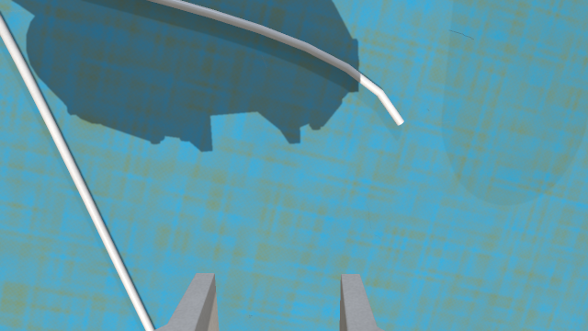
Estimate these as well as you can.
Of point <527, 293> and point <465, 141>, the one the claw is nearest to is point <465, 141>.
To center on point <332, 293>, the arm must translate right.
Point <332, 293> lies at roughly 0.264 m from the camera.
